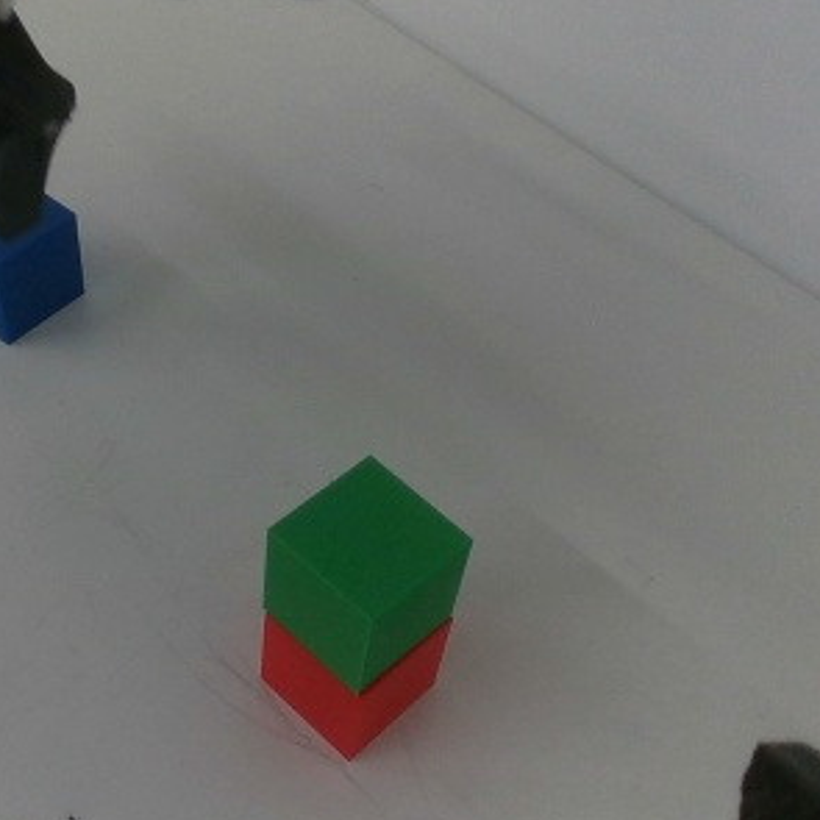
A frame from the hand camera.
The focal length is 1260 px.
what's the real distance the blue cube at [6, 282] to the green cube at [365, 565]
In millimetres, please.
approx. 252 millimetres
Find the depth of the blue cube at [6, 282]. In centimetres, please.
approx. 57.2 centimetres
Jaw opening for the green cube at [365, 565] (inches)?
approx. 2.7 inches
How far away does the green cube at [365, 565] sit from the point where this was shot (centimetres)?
approx. 41.1 centimetres
